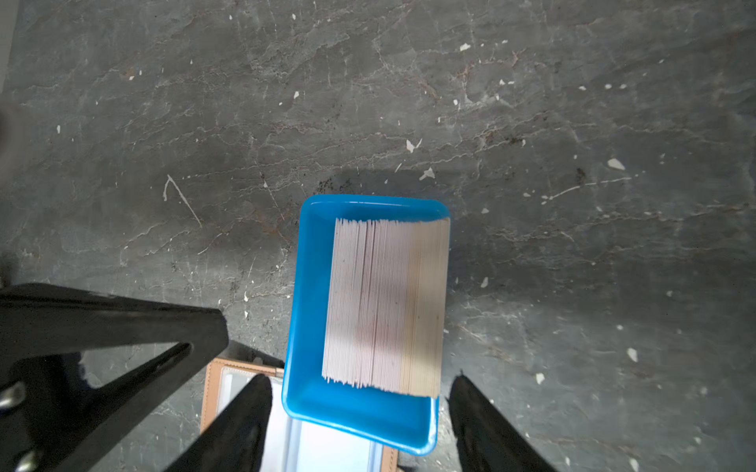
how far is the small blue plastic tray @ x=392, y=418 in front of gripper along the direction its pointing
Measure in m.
0.036 meters from the fingertips.
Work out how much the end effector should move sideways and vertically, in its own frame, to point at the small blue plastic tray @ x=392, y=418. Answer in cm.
Shift 1.6 centimeters right and 7.8 centimeters down.
